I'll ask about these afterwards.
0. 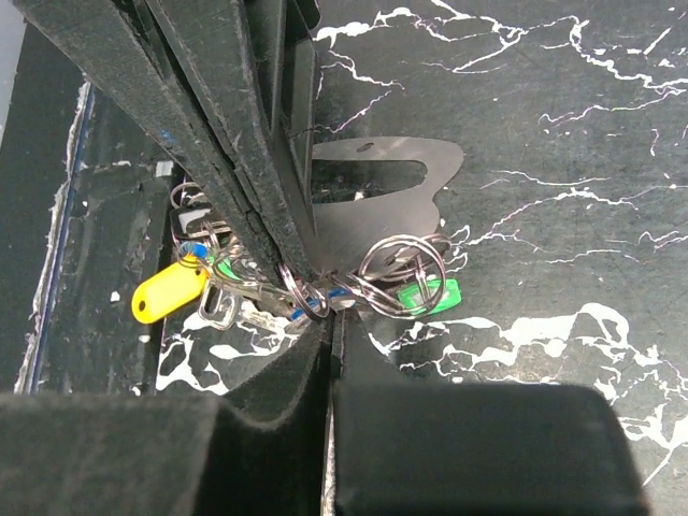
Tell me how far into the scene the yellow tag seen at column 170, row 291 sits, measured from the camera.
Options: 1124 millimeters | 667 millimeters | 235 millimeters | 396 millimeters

235 millimeters

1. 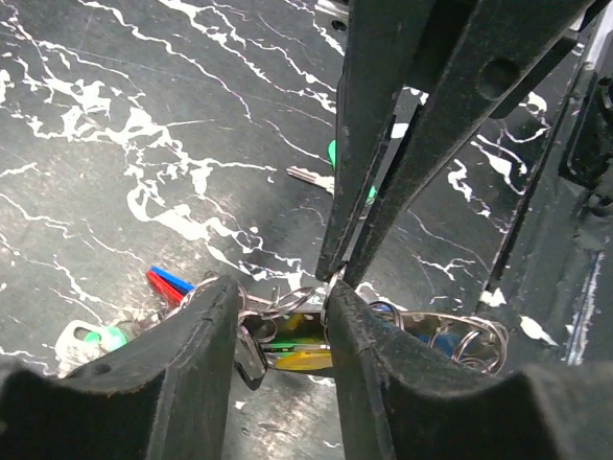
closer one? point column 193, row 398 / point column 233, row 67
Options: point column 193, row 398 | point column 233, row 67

point column 193, row 398

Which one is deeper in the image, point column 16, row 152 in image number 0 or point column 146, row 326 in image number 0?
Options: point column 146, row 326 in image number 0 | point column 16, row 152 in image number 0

point column 16, row 152 in image number 0

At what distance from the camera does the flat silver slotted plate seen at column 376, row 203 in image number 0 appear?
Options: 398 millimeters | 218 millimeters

218 millimeters

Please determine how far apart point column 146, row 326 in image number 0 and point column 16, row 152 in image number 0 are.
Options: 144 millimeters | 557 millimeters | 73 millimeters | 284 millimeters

144 millimeters

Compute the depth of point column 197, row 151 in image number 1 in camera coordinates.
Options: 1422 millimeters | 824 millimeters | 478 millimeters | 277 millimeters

277 millimeters

